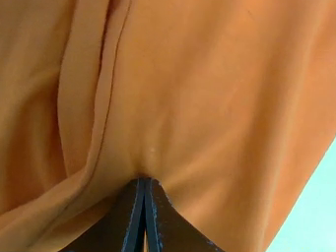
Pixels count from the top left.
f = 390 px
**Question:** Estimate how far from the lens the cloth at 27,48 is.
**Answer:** Roughly 12.4 centimetres.

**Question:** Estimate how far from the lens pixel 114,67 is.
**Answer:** Roughly 12.9 centimetres.

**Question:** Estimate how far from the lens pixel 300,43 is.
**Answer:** Roughly 13.9 centimetres.

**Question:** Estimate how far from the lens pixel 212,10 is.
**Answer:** Roughly 13.2 centimetres.

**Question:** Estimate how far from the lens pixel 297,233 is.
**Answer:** Roughly 16.7 centimetres.

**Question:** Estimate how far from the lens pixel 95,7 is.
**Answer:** Roughly 12.5 centimetres.

